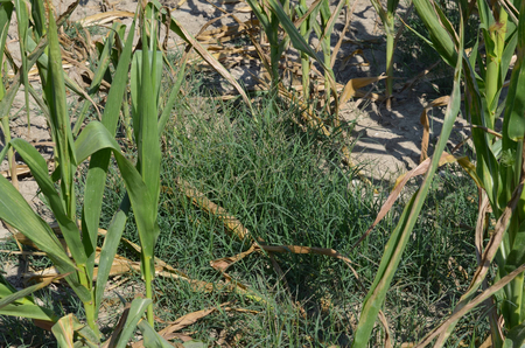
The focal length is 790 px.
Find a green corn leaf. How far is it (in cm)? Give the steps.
Position in the image: (103, 158)
Edge pixels: (98, 293), (133, 20)
Span in the image = √((133 - 98)² + (293 - 20)²) = 275 px
Real span ≈ 51.8 cm
Depth = focal length × real span / span in the image = 790 × 51.8 / 275 = 148.8 cm
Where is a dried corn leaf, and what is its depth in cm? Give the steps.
Position in the image: (401, 186)
Edge pixels: (352, 246), (445, 152)
Span in the image = √((445 - 352)² + (246 - 152)²) = 132 px
Real span ≈ 23.9 cm
Depth = focal length × real span / span in the image = 790 × 23.9 / 132 = 143.0 cm
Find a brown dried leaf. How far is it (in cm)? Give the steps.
Position in the image: (214, 209)
Edge pixels: (175, 179), (251, 238)
Span in the image = √((251 - 175)² + (238 - 179)²) = 96 px
Real span ≈ 25.2 cm
Depth = focal length × real span / span in the image = 790 × 25.2 / 96 = 207.4 cm
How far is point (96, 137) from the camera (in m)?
1.399
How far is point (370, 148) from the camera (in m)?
2.520
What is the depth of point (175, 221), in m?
2.086
